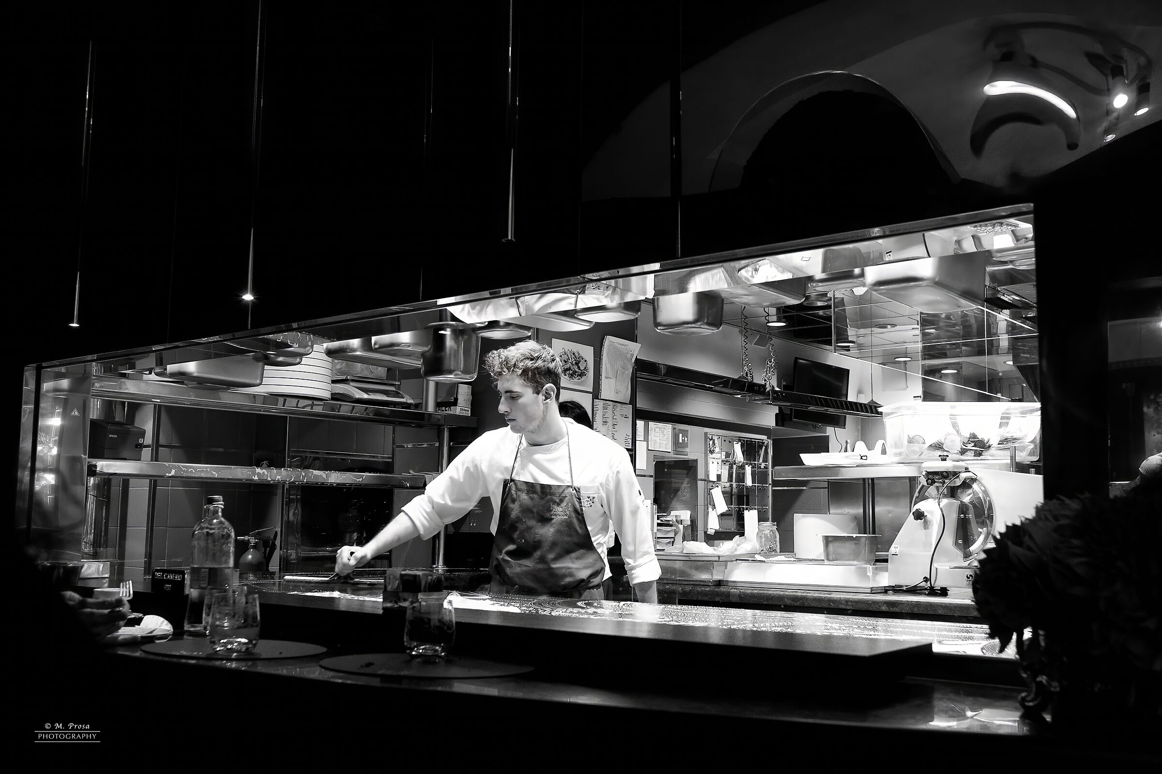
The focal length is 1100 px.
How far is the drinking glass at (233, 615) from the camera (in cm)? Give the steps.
Endpoints: (233, 586), (233, 655)
Physical size ≈ 12.1 cm
Size in pixels = 655 - 586 = 69 px
Depth = focal length × physical size / size in pixels = 1100 × 12.1 / 69 = 192.9 cm
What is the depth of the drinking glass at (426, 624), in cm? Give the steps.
Endpoints: (429, 592), (429, 655)
Physical size ≈ 11.0 cm
Size in pixels = 655 - 592 = 63 px
Depth = focal length × physical size / size in pixels = 1100 × 11.0 / 63 = 192.1 cm
